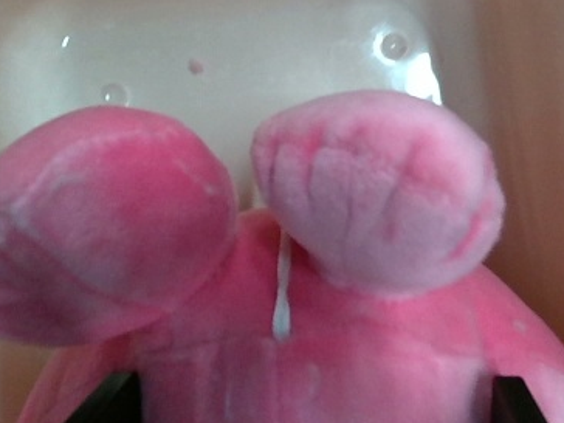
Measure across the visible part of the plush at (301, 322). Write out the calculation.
Actual size ≈ 13.2 cm
Edge pixels: (10, 339), (530, 310)
Size in pixels = √((530 - 10)² + (339 - 310)²) = 521 px
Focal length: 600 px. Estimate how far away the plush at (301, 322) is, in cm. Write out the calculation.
Distance from the camera = focal length × actual size / size in pixels = 600 × 13.2 / 521 = 15.2 cm
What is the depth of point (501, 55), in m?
0.238
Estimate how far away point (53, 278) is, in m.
0.133
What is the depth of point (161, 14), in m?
0.234
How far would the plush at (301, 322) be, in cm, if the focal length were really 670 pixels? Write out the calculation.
Distance from the camera = focal length × actual size / size in pixels = 670 × 13.2 / 521 = 17.0 cm
